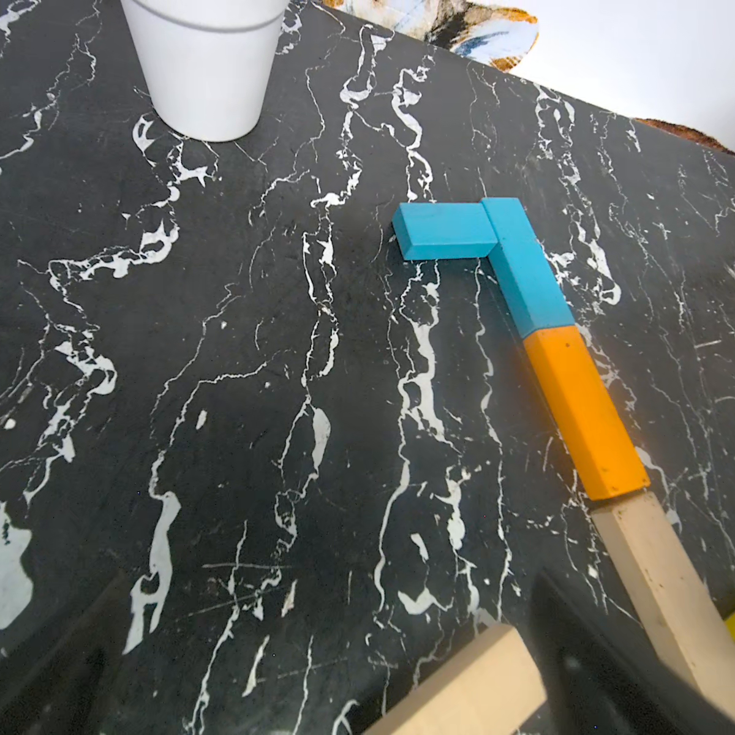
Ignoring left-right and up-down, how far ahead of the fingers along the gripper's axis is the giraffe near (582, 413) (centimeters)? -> Still 11.5 centimeters.
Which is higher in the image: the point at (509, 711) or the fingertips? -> The fingertips are higher in the image.
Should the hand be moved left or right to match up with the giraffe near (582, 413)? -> It's right for the giraffe near (582, 413).
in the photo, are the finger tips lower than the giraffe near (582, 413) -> Yes.
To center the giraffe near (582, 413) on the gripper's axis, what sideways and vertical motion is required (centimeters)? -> Move 13.0 centimeters right and 3.3 centimeters down.
